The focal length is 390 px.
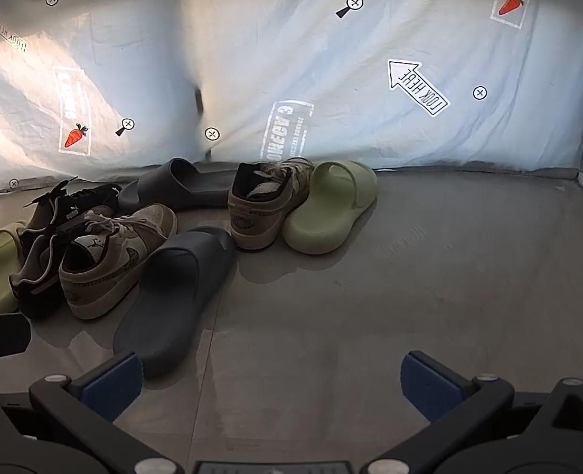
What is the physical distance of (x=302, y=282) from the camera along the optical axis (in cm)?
57.3

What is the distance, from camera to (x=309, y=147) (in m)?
0.797

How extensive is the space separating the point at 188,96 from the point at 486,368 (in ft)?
2.289

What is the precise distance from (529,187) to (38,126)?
1128 millimetres

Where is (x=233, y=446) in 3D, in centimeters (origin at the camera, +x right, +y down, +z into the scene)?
(-6.1, 22.5, 38.0)

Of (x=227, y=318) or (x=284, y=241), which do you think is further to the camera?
(x=284, y=241)

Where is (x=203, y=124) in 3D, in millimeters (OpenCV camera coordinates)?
(-177, -232, 774)

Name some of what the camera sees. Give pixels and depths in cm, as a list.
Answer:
- dark grey slide (175, 295): 50.4 cm
- tan sneaker (114, 263): 52.0 cm

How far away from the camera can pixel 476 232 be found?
650 millimetres

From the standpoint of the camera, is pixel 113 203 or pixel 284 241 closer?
pixel 284 241

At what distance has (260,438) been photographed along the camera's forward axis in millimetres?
388

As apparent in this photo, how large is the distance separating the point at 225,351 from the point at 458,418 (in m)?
0.442

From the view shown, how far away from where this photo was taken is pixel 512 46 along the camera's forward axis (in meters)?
0.611

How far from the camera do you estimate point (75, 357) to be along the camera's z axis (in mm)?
467

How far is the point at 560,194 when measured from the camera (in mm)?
749

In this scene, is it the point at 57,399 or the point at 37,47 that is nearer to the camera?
the point at 57,399

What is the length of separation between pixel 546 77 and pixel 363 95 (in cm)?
40.9

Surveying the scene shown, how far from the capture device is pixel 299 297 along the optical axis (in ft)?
1.805
